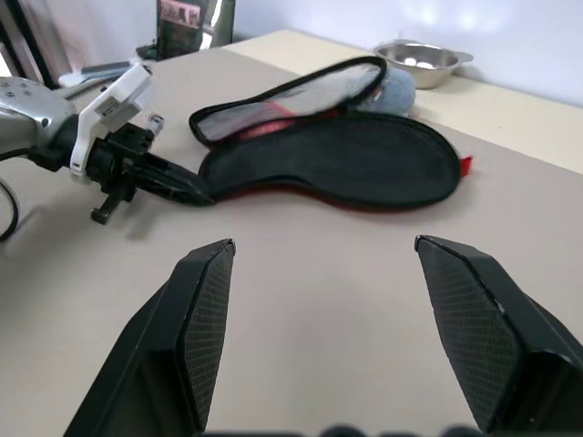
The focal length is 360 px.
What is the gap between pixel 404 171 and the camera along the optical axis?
1.286 ft

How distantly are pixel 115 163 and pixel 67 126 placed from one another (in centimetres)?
5.0

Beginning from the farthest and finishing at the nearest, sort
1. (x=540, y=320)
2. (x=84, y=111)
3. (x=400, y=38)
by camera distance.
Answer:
(x=400, y=38), (x=84, y=111), (x=540, y=320)

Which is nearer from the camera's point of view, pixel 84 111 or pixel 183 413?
pixel 183 413

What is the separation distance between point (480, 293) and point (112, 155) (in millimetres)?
325

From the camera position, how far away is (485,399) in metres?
0.07

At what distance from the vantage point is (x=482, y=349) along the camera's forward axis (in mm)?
70

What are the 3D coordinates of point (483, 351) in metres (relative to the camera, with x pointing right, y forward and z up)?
(0.039, 0.069, -0.026)

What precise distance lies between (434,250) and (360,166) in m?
0.31

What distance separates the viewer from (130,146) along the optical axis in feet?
1.06

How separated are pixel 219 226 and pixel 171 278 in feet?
0.90

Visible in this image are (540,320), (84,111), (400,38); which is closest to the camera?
(540,320)

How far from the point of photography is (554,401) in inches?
2.38

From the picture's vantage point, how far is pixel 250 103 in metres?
0.52

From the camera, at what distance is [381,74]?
17.94 inches

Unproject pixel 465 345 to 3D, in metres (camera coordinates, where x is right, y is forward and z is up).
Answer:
(0.038, 0.076, -0.027)

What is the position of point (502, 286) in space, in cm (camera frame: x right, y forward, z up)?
(4.3, 7.1, -1.3)

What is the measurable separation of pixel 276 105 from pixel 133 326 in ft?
1.54

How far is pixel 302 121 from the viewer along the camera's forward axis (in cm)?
45.6

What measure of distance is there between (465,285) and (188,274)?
0.06 metres

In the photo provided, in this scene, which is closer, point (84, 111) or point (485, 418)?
point (485, 418)

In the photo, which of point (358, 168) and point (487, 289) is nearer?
point (487, 289)

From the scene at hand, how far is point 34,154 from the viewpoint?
313 mm
